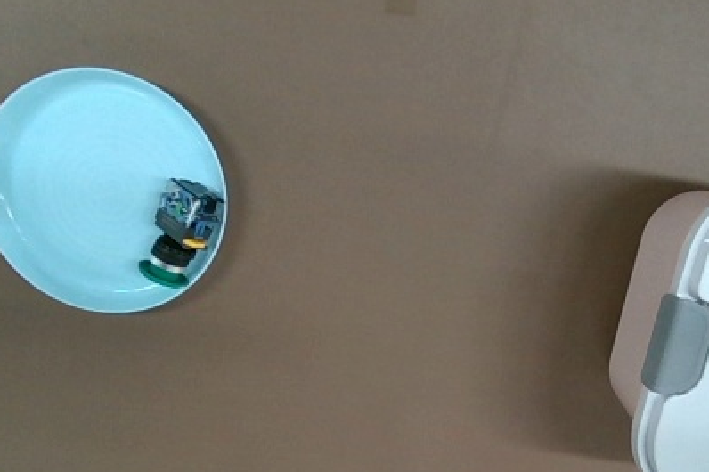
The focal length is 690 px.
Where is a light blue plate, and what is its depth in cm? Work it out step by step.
Pixel: (81, 150)
Endpoints: (47, 293), (141, 81)
Span in the image = sqrt((141 - 47)^2 + (293 - 81)^2) = 232 px
Physical span ≈ 18.1 cm
Depth = focal length * physical span / span in the image = 690 * 18.1 / 232 = 53.8 cm
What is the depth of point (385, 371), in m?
0.600
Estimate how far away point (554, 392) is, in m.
0.617
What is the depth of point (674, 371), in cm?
44.5
